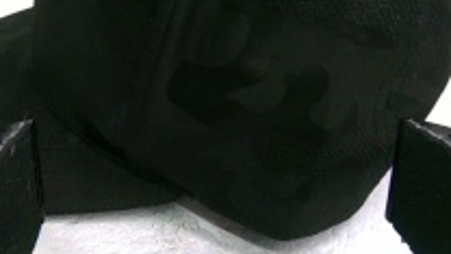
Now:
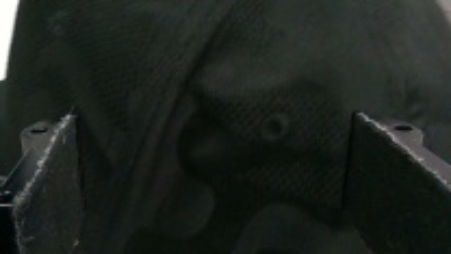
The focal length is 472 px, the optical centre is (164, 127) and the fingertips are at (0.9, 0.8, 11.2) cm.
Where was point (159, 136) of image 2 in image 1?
out of view
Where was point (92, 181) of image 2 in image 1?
[141, 21]
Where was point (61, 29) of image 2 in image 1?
out of view
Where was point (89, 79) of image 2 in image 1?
out of view
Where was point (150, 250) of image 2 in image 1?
[193, 79]
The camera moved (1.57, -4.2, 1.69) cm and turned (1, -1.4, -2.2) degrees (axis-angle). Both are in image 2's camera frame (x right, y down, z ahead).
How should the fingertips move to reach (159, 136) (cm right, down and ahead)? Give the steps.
Match in image 1: out of view, so can't triangulate
Estimated depth ≈ 11.0 cm
Right of the camera = (x − centre x) × depth / focal length = (159 − 164) × 11.0 / 472 = -0.1 cm
Down from the camera = (y − centre y) × depth / focal length = (136 − 127) × 11.0 / 472 = 0.2 cm
From the fingertips = (right, down, depth) − fingertips = (-0.1, 0.2, 11.0) − (0.9, 0.8, 11.2) = (-1.0, -0.6, -0.2) cm
Between the fingers? yes
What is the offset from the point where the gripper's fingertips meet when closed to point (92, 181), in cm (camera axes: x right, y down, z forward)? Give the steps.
Match in image 1: (141, 21)
Lens distortion: small
Corrected for the turn = (141, 21) rotated by (-1, 1.4, 2.2) degrees = (157, 29)
Shift in y = 29 − 181 = -152 px
Pixels from centre = 29 − 127 = -98 px
Depth = (focal length × move down − pixels from centre × move ahead) / shift = (472 × (-4.2) − (-98) × 1.69) / (-152) = (-1982.4 − (-165.62)) / (-152) = -1816.78 / (-152) = 12.0 cm
Right of the camera = (x − centre x) × depth / focal length = (92 − 164) × 12.0 / 472 = -1.8 cm
Down from the camera = (y − centre y) × depth / focal length = (181 − 127) × 12.0 / 472 = 1.4 cm
From the fingertips = (right, down, depth) − fingertips = (-1.8, 1.4, 12.0) − (0.9, 0.8, 11.2) = (-2.7, 0.6, 0.8) cm
Between the fingers? maybe
